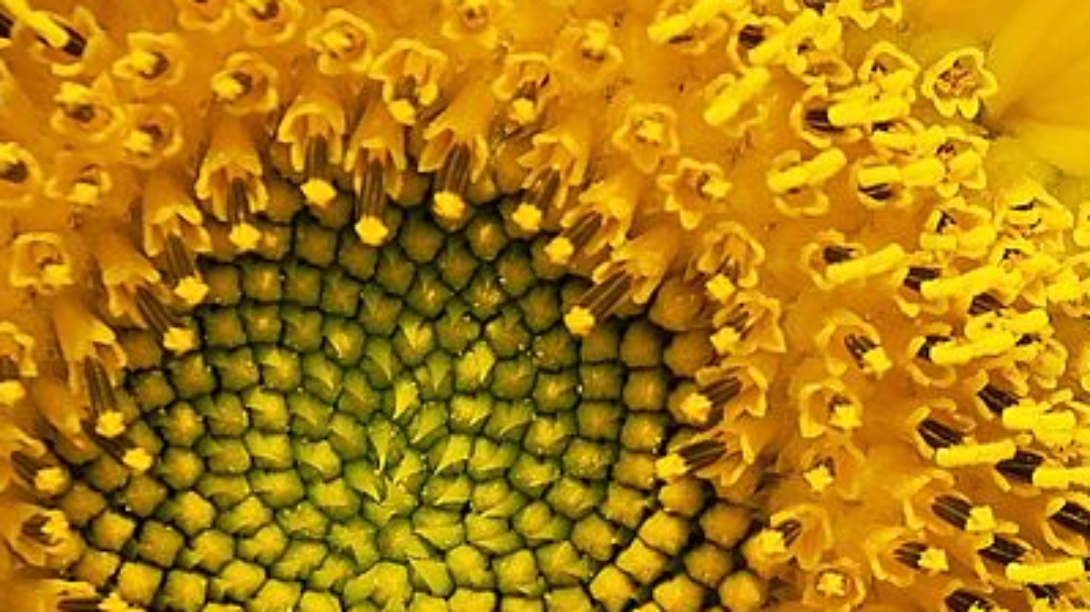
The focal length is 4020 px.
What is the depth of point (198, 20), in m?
0.20
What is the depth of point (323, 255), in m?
0.21
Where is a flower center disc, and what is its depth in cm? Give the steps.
Location: (408, 517)
Edges: (75, 452), (758, 594)
Size in the image = √((758 − 75)² + (594 − 452)²) = 698 px
Real size ≈ 3.7 cm
Depth = focal length × real size / size in the image = 4020 × 3.7 / 698 = 21.3 cm
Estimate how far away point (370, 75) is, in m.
0.21
